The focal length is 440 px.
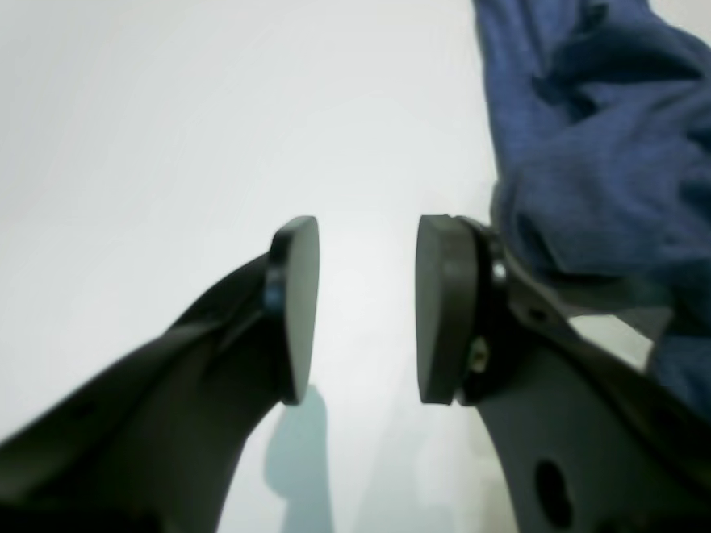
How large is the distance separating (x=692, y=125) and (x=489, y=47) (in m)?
0.14

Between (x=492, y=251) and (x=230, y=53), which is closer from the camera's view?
(x=492, y=251)

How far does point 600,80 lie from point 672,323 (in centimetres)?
15.8

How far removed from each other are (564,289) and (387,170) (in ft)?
0.40

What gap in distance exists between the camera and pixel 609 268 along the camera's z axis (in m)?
0.20

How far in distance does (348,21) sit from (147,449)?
302 mm

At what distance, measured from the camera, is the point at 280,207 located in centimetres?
24.0

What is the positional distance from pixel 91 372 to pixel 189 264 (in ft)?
0.20

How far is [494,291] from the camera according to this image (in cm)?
8.4

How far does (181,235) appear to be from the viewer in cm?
22.7

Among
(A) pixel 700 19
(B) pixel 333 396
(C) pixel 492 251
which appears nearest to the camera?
(C) pixel 492 251

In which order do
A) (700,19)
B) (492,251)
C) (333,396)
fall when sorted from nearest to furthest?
(492,251) → (333,396) → (700,19)

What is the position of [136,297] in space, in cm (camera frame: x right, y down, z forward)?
(-10.2, 1.5, 21.4)

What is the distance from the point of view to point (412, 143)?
0.873 feet

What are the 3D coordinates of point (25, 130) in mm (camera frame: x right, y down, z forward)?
(-169, -70, 236)

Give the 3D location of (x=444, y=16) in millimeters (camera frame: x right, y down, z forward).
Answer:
(64, -181, 312)

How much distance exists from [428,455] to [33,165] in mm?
242

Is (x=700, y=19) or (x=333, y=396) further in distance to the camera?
(x=700, y=19)

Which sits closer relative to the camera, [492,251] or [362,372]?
[492,251]

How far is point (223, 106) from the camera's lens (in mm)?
257

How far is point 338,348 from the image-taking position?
0.22 meters

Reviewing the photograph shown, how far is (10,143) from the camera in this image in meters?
0.23

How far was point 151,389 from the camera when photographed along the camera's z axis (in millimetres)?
64
